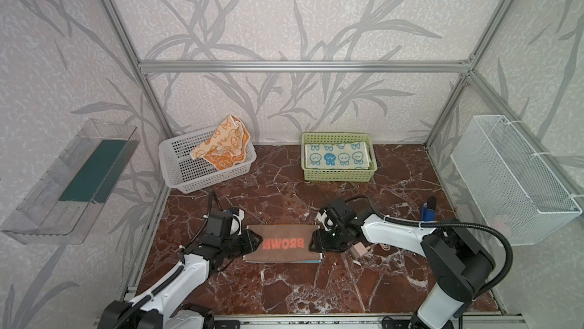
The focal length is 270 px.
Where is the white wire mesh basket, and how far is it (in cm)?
(510, 200), 80.7 cm
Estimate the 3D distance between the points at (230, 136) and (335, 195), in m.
0.531
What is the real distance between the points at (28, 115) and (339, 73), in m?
0.914
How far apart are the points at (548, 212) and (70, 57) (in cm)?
122.2
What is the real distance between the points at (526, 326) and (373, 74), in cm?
93.2
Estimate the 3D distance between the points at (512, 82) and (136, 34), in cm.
121.6
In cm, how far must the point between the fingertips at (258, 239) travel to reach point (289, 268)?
14.0
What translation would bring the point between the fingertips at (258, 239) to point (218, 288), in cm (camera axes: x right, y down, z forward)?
-12.3, 14.6, -3.4
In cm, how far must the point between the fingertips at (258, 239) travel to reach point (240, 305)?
20.0
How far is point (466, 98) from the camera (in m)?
1.039
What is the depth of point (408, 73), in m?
1.024
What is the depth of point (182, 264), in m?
0.554
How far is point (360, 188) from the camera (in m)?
1.095
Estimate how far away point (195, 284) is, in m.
0.580
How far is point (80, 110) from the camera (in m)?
0.730
